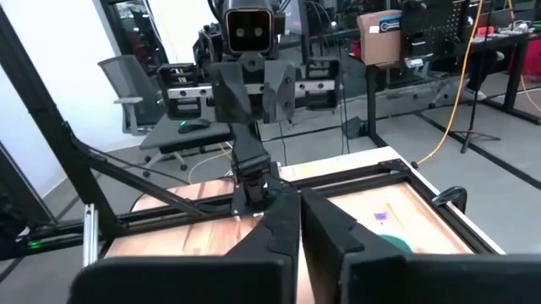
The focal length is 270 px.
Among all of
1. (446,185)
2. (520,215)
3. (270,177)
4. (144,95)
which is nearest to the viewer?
(270,177)

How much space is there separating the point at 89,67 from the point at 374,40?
2.82 meters

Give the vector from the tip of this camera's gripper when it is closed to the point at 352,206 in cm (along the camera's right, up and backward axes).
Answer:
(16.3, -10.5, -50.2)

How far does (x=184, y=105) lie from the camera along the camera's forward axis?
0.942ft

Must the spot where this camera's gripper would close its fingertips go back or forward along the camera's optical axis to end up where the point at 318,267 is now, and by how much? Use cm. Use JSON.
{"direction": "back", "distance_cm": 3.4}

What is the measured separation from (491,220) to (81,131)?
349.5 centimetres

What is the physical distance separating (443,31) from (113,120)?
10.832ft

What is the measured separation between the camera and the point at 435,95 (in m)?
3.15

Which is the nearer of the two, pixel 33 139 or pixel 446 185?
pixel 446 185

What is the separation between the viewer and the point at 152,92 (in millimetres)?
2760

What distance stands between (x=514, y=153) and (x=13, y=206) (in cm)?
283.8

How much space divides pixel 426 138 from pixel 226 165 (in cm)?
188.5

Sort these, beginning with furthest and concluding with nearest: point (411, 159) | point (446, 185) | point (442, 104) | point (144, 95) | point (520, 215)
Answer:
point (442, 104)
point (144, 95)
point (411, 159)
point (446, 185)
point (520, 215)

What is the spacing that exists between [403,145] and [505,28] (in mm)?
1234

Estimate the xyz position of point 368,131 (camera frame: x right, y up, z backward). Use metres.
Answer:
(0.920, 0.201, -2.685)

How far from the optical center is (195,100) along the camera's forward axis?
11.29 inches

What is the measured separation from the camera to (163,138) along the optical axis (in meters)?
1.03

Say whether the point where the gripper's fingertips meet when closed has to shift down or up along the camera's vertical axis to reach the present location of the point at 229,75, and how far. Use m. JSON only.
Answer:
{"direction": "up", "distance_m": 0.089}

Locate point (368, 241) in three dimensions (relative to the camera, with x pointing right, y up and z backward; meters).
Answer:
(0.022, -0.021, -0.063)

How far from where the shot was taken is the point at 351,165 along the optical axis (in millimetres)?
753

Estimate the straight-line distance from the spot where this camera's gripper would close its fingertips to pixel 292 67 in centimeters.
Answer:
19.1

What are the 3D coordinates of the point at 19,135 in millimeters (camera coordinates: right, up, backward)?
(-2115, 133, -2224)

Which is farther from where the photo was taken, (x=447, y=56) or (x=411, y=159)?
(x=411, y=159)

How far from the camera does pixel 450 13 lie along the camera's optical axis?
1887mm

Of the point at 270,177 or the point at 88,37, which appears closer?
the point at 270,177

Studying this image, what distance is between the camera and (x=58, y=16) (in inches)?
100.48

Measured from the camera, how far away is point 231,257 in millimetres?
35
